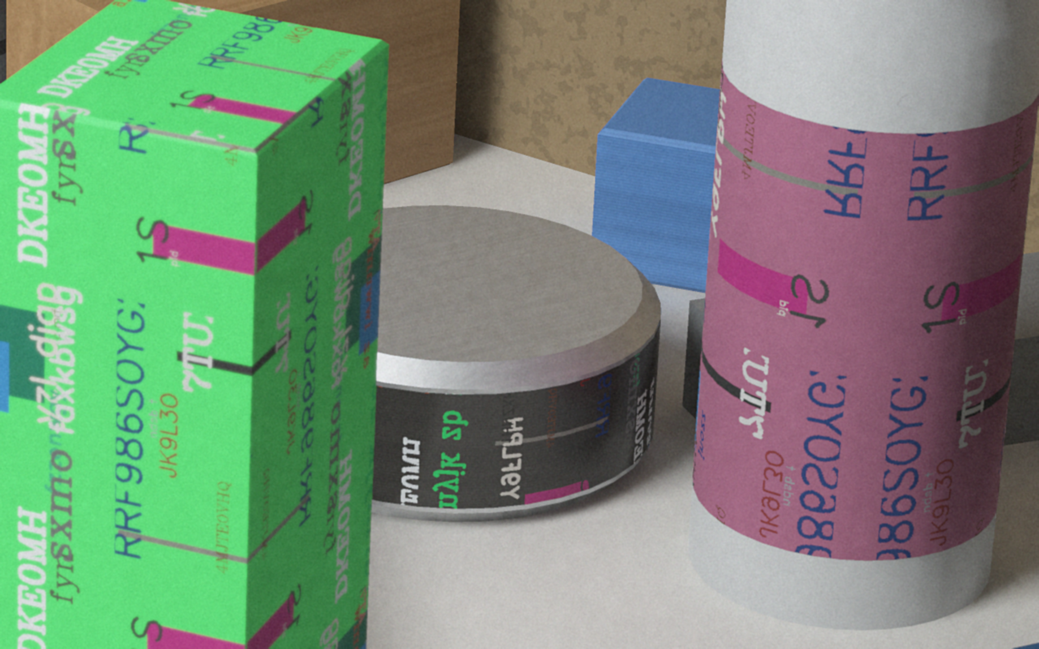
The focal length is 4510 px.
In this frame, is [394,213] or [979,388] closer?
[979,388]

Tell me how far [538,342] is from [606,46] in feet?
0.554

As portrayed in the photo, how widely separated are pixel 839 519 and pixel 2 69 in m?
0.294

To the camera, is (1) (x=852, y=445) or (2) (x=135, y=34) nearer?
(2) (x=135, y=34)

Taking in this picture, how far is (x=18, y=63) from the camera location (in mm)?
1016

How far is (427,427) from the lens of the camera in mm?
879

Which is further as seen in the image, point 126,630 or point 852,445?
point 852,445

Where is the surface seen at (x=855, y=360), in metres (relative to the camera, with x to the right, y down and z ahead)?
(0.062, 0.007, 0.836)

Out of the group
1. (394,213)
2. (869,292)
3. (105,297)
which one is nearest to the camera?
(105,297)

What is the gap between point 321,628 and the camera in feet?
2.103

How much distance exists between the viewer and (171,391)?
60.2 cm

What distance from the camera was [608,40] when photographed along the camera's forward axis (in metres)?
1.041

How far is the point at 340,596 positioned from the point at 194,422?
0.054 metres

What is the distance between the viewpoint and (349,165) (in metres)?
0.616

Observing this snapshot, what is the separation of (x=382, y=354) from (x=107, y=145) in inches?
11.49

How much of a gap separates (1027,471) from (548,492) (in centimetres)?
10.4

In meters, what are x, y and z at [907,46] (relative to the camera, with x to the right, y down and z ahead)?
(0.070, -0.050, 0.810)

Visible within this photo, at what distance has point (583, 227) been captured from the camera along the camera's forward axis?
3.373ft

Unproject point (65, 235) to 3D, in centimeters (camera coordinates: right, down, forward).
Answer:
(-6.0, -1.2, 59.8)

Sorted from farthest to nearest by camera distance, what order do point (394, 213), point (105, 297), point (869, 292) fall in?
1. point (394, 213)
2. point (869, 292)
3. point (105, 297)

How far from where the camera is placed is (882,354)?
2.740 feet

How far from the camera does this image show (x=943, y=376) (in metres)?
0.841

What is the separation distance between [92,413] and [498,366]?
27.6cm
